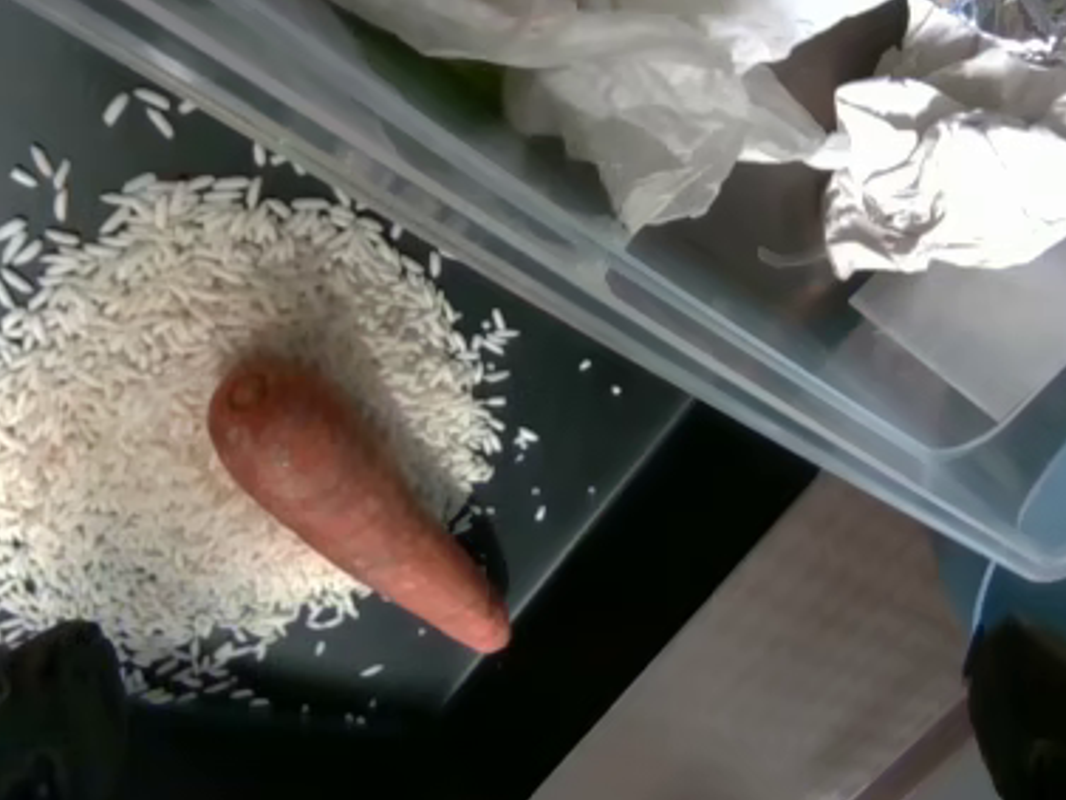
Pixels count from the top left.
How far is the carrot @ (x=357, y=504) from me, looking through this camera, in mm? Use a full sentence. The z-distance from the camera to the carrot @ (x=357, y=504) is 193mm.
How wide is the carrot @ (x=357, y=504) from the gripper's point of view, in mm? Use a full sentence. A gripper closing on the carrot @ (x=357, y=504) needs an opening of about 25mm.
